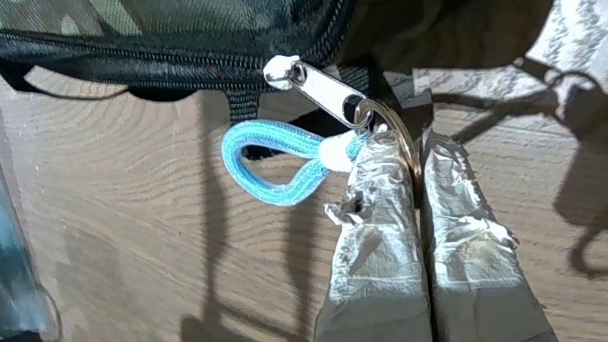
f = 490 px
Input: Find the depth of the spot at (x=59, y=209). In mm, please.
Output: 560
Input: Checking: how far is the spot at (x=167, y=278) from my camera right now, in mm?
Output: 482
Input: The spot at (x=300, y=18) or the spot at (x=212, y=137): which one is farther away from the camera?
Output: spot at (x=212, y=137)
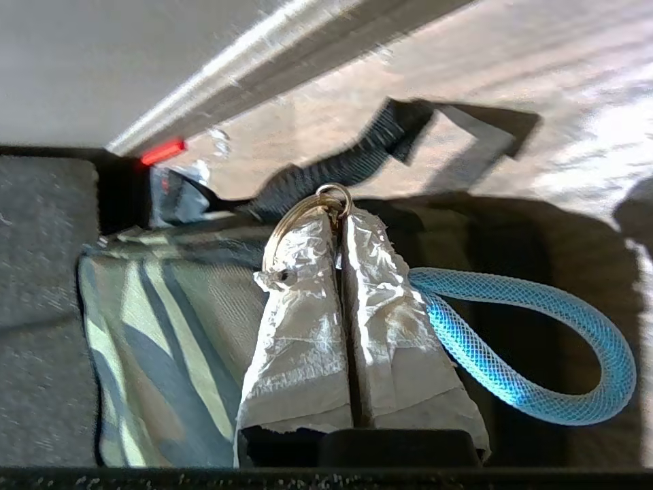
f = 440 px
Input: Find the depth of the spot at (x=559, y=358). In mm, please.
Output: 222
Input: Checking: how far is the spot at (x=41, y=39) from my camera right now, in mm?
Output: 280
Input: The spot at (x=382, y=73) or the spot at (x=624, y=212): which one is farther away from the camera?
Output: spot at (x=382, y=73)
